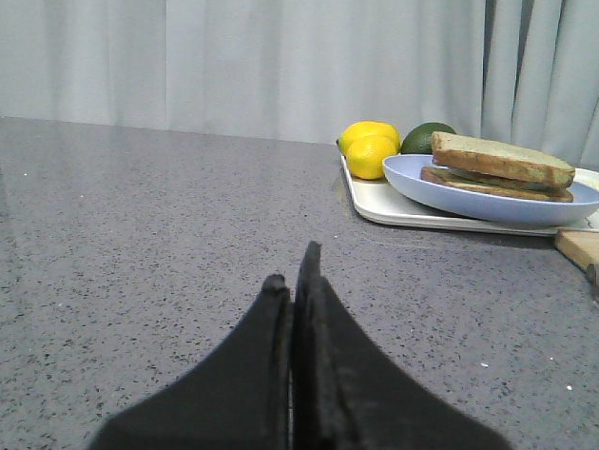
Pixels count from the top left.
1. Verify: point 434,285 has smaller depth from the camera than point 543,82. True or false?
true
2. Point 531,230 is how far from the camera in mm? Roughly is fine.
around 444 millimetres
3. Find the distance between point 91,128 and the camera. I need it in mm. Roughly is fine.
around 740 millimetres
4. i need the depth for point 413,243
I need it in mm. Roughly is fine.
around 421 millimetres
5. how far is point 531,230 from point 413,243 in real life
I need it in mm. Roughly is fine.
around 119 millimetres
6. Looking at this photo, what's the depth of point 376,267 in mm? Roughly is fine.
around 369 millimetres
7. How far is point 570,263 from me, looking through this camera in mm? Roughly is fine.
around 409 millimetres
